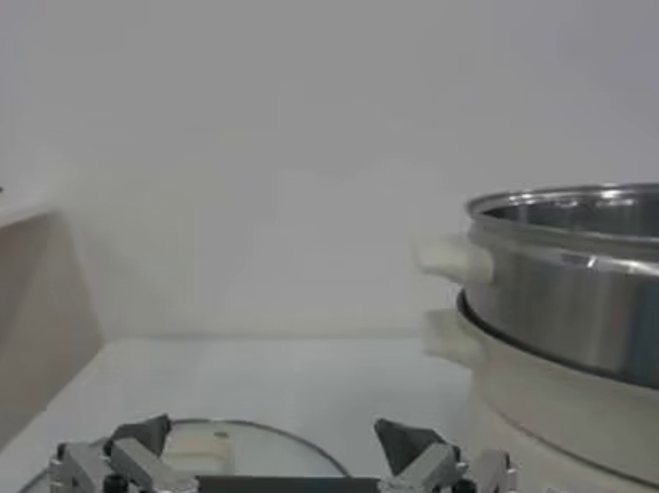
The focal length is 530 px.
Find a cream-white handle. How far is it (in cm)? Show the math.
Location: (454, 259)
Opposite edges: (418, 265), (491, 256)
Span in pixels = sqrt((491 - 418)^2 + (265 - 256)^2) = 74 px
Actual span: about 4.5 cm
Depth = focal length * actual span / span in pixels = 530 * 4.5 / 74 = 32.2 cm
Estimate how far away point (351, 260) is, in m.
0.725
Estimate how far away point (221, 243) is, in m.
0.745
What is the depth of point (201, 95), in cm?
69.5
